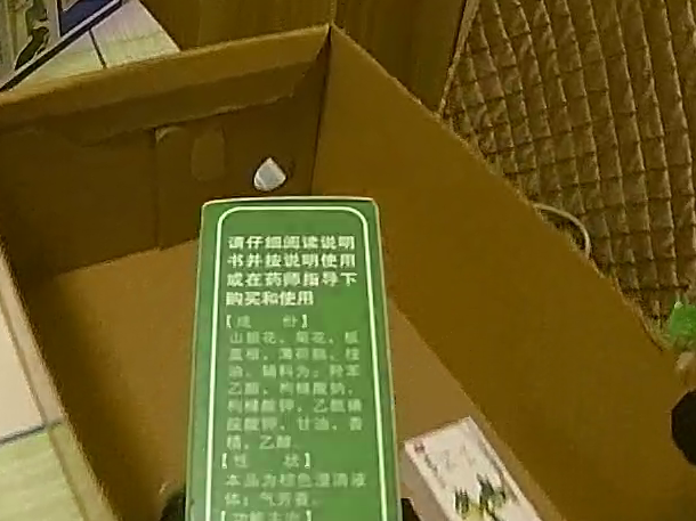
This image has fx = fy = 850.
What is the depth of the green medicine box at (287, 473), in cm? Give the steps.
Real span: about 2.9 cm
Endpoints: (186, 475), (395, 472)
Span in pixels = sqrt((395 - 186)^2 + (475 - 472)^2) = 209 px
Distance from the camera = focal length * real span / span in pixels = 850 * 2.9 / 209 = 11.8 cm
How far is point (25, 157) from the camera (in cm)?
41.6
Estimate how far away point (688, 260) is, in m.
0.740
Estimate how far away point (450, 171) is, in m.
0.405
